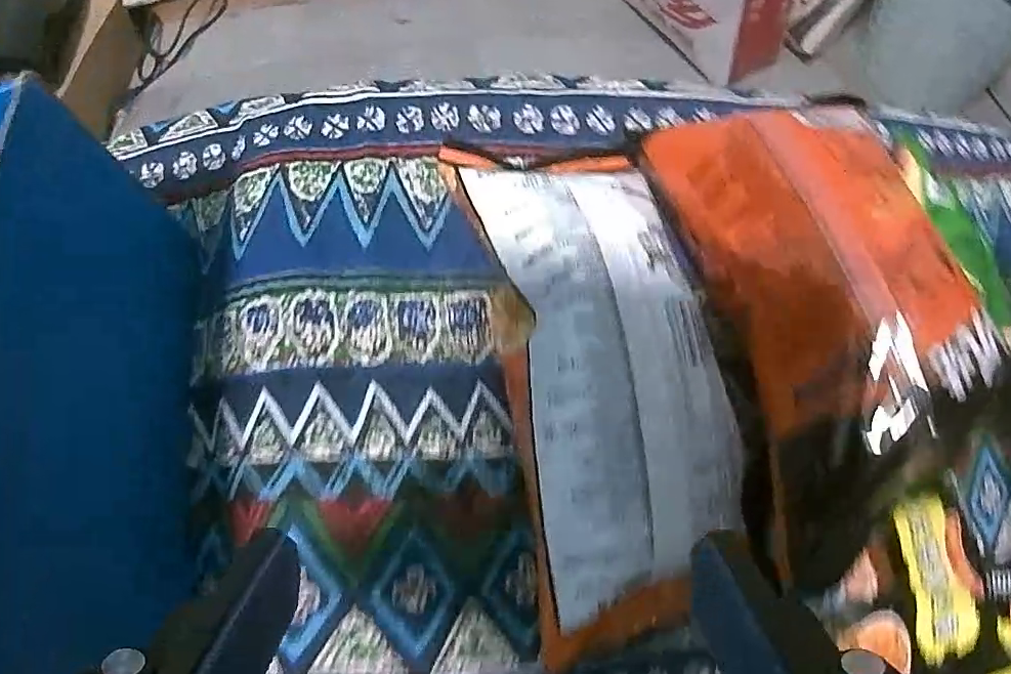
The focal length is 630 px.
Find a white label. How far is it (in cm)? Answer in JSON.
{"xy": [639, 457], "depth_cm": 16.6}
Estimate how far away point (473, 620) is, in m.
0.189
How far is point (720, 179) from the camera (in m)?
0.187
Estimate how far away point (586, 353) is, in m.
0.168
